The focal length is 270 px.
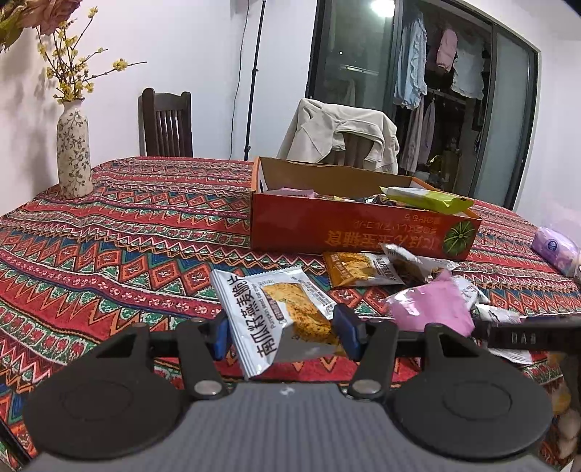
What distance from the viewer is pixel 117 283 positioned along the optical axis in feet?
0.737

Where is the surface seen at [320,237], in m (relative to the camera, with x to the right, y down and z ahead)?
(0.037, -0.005, 0.312)

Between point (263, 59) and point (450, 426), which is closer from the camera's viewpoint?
point (450, 426)

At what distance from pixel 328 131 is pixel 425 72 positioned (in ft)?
7.276

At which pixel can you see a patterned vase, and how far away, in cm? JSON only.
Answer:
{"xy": [74, 153], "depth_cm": 36.5}

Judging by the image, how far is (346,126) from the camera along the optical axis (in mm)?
1178

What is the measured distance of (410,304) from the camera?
0.214 meters

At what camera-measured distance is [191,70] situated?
1053mm

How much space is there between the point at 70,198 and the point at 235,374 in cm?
48.1

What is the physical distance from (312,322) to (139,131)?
0.944 metres

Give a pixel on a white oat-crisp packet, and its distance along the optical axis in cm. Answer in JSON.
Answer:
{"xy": [270, 320], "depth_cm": 12.0}

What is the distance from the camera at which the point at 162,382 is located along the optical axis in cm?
5.6

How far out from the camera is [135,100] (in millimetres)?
704

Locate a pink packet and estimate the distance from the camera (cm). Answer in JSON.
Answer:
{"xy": [431, 307], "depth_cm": 20.6}

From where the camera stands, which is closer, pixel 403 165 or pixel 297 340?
pixel 297 340

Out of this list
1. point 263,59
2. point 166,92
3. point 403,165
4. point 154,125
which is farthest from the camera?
point 403,165

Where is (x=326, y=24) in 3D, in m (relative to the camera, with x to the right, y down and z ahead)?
(0.291, -1.653, 1.563)

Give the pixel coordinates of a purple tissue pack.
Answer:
(555, 249)

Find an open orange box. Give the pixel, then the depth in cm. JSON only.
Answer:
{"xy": [359, 232], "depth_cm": 31.2}

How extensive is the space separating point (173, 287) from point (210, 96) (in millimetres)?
1448

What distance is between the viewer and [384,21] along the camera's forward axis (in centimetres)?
155.9

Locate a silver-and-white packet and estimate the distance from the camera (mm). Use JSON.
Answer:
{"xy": [410, 267], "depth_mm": 282}

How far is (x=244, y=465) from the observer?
0.116 ft
